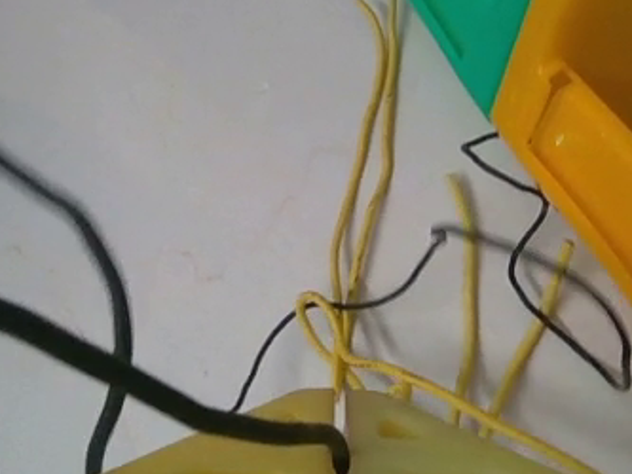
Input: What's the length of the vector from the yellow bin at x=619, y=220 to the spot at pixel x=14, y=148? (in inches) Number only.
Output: 11.2
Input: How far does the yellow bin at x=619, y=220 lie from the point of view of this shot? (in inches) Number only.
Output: 5.9
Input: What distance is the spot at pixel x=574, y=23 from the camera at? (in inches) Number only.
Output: 5.9
